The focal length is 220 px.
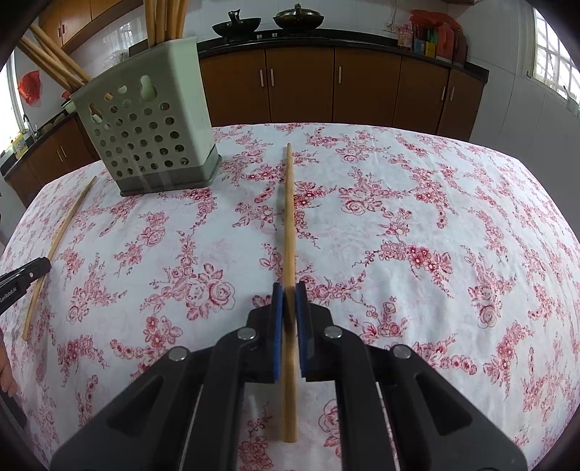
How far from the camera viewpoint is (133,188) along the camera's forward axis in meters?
0.201

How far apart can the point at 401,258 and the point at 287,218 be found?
0.088m

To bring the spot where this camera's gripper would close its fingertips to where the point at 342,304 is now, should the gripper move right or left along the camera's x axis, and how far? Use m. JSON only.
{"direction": "right", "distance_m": 0.030}

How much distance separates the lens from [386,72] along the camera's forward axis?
938 mm

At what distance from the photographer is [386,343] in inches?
4.15

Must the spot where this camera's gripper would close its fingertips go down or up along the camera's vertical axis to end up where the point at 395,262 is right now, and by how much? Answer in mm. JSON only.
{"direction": "up", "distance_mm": 19}

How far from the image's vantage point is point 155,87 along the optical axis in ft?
0.390

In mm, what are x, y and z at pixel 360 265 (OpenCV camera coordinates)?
(47, 19, 139)

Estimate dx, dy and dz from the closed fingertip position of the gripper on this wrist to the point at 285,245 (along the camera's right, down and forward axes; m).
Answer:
(-0.003, -0.030, 0.021)

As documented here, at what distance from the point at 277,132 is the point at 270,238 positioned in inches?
7.08

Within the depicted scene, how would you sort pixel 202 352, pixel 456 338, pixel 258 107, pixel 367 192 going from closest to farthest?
1. pixel 202 352
2. pixel 456 338
3. pixel 367 192
4. pixel 258 107

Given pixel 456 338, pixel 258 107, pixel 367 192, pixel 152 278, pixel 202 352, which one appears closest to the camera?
pixel 202 352

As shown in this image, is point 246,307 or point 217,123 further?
point 217,123

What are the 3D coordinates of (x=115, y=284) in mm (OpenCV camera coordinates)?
(-135, 38, 132)

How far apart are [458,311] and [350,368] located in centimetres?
10.6

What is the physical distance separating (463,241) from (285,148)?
20.6 centimetres

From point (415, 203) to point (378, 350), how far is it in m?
0.153

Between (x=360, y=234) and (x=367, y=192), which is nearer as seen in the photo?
(x=360, y=234)

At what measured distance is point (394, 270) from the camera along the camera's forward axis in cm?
13.5

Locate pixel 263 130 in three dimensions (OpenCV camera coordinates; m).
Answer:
(-0.034, -0.142, 0.275)

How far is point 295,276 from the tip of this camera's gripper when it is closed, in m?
0.014

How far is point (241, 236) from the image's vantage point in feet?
0.522

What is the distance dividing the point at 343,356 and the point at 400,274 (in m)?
0.089

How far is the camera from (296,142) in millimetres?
249

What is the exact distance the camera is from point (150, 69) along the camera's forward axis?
0.343ft

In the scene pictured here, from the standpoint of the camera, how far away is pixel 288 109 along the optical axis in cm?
115.7

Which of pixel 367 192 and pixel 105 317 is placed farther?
pixel 367 192
